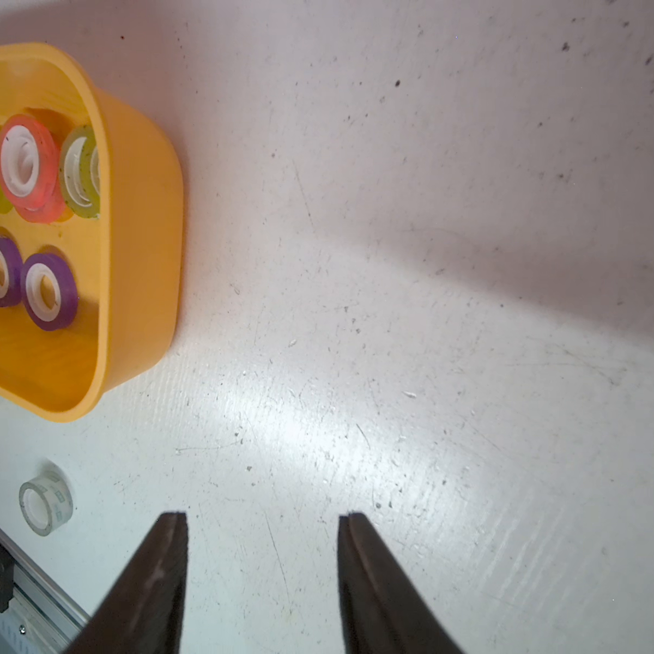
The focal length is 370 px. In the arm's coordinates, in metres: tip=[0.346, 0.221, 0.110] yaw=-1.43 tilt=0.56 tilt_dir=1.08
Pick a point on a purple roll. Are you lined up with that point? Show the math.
Purple roll: pixel (44, 266)
Spot straight below the gripper: (364, 409)
Error right in the image ≈ -0.230 m
Error up in the image ≈ 0.064 m
Image right, in the arm's axes = (cos(yaw), sin(yaw)) = (cos(-1.43), sin(-1.43)) = (0.140, -0.990)
Image up, in the arm's axes = (-sin(yaw), cos(yaw)) = (0.990, 0.140)
Move = error right * image right + error up * image up = -0.230 * (0.140, -0.990) + 0.064 * (0.990, 0.140) = (0.031, 0.237) m
New position = tip + move = (0.346, 0.221) + (0.031, 0.237) = (0.377, 0.458) m
Length of the move = sqrt(0.031^2 + 0.237^2) = 0.239 m
Lined up (within 0.02 m)? 0.239 >= 0.02, so no
